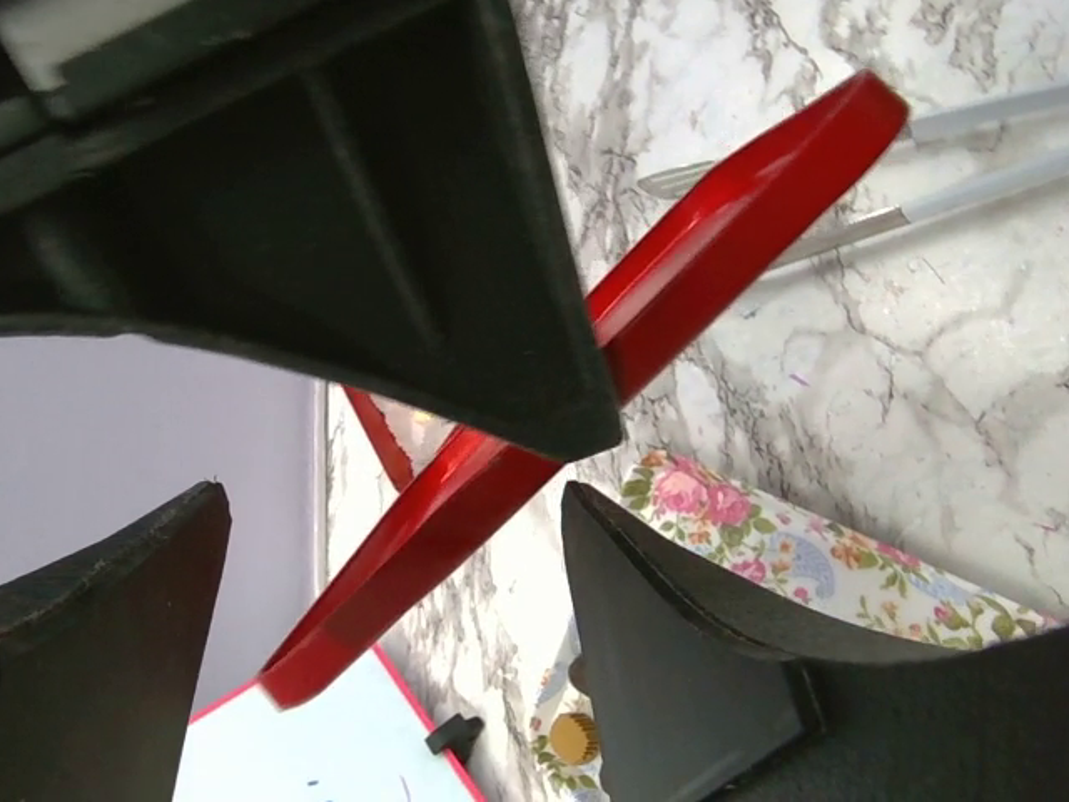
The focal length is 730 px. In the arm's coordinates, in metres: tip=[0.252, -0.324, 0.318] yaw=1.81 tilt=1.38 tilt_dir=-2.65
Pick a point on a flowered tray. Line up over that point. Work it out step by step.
Flowered tray: at (807, 558)
Where the gripper would land: (936, 602)
Error right in the picture ≈ -0.051 m
Error up in the picture ≈ 0.027 m
Picture right, in the arm's axes = (cos(yaw), sin(yaw)) = (cos(1.81), sin(1.81)) = (-0.237, 0.972)
Picture up, in the arm's axes = (-sin(yaw), cos(yaw)) = (-0.972, -0.237)
Move = error right · picture right + error up · picture up = -0.051 · (-0.237, 0.972) + 0.027 · (-0.972, -0.237) = (-0.014, -0.056) m
Goal = tip + move = (0.252, -0.324) + (-0.014, -0.056) = (0.238, -0.380) m
Length of the move = √((-0.014)² + (-0.056)²) = 0.058 m
Lined up to begin with (within 0.02 m)? 0.058 ≥ 0.02, so no
